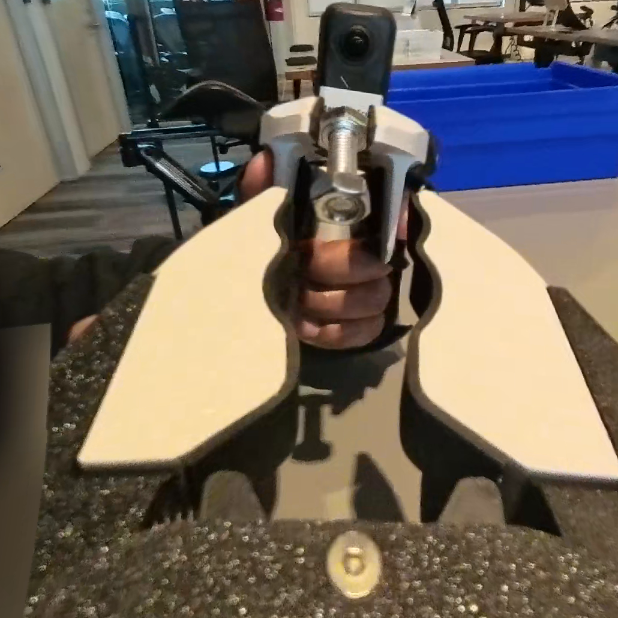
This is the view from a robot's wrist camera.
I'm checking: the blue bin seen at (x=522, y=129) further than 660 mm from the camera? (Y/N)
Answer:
N
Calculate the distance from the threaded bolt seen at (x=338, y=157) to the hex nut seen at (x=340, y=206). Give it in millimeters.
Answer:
17
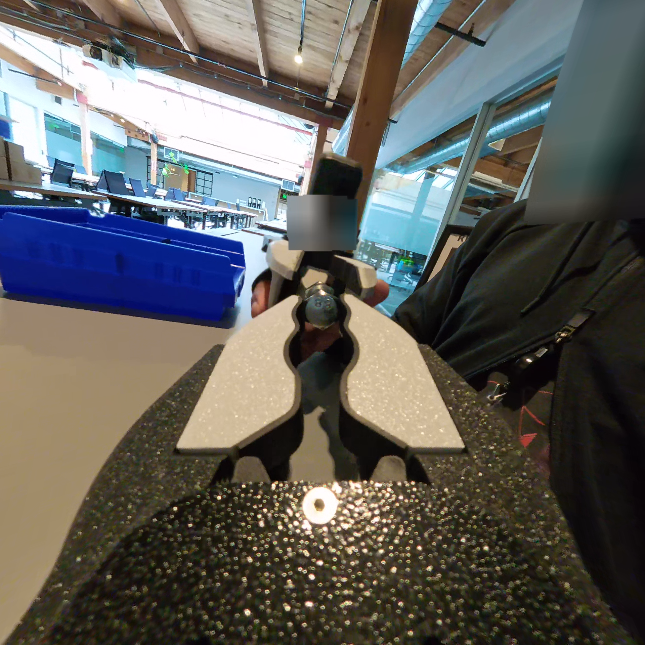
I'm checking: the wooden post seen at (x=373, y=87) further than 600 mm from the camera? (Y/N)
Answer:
Y
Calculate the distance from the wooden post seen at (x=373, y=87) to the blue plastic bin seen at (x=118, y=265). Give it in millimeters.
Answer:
1745
